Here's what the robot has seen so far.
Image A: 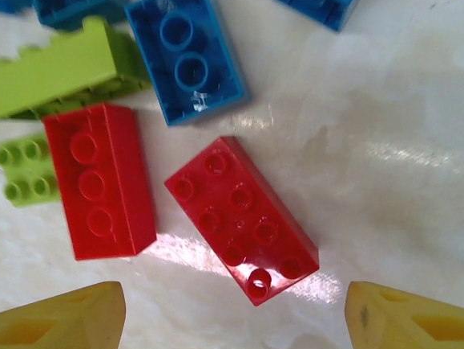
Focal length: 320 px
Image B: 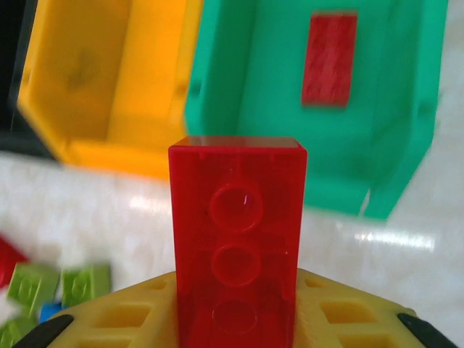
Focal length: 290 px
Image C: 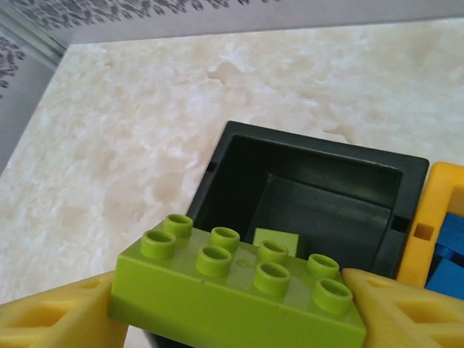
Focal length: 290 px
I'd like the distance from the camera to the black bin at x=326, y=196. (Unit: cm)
22.5 cm
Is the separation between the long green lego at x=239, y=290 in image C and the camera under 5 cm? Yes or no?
no
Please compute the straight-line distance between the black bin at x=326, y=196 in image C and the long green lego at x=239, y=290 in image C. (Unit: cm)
17.3 cm
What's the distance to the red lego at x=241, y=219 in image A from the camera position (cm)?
12.4 cm
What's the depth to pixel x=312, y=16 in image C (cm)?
28.0 cm
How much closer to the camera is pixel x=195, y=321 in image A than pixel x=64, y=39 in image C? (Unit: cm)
35.1 cm
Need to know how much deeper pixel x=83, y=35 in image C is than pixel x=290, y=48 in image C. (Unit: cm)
17.7 cm
